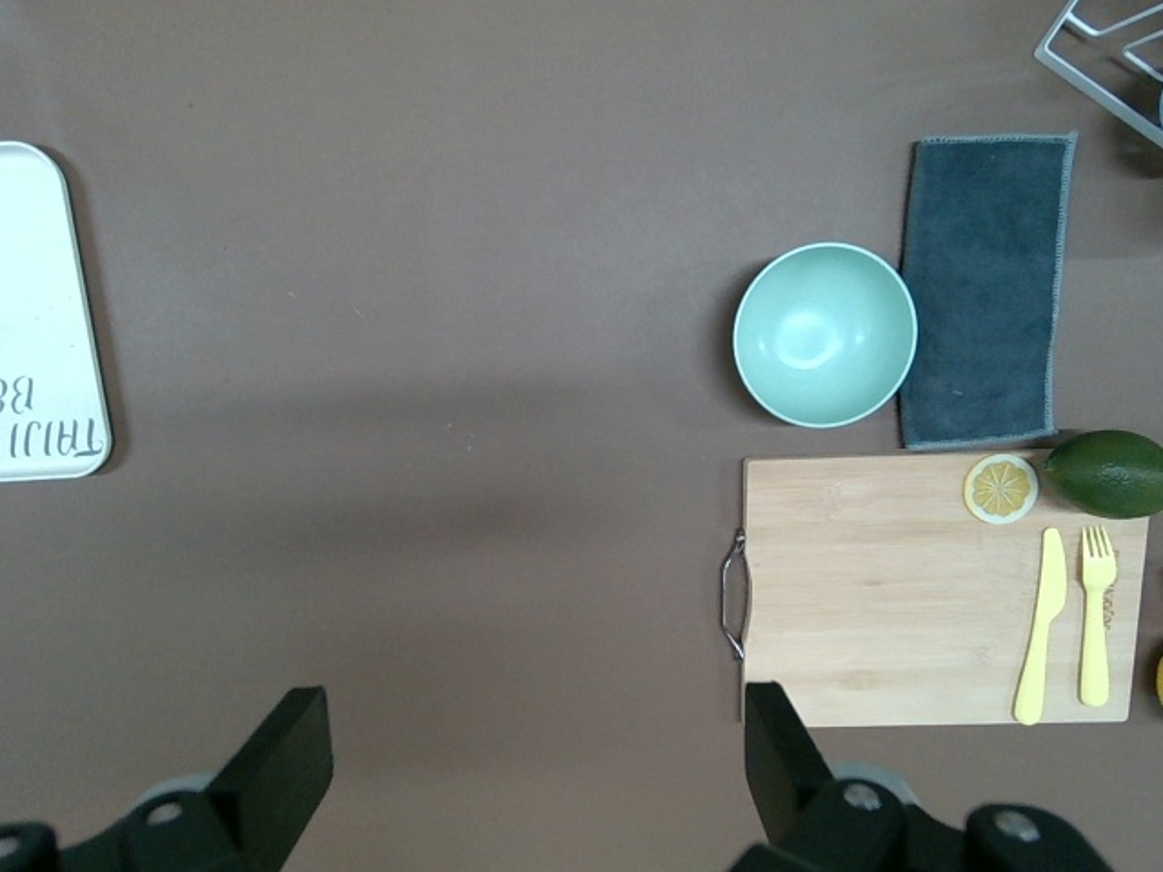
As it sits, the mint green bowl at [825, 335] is 43 millimeters tall.
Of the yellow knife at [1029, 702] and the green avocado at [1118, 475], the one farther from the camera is the yellow knife.
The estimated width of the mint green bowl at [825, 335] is 130 millimeters.
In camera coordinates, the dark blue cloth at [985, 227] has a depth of 538 millimeters.
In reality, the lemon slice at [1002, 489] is 60 millimeters wide.
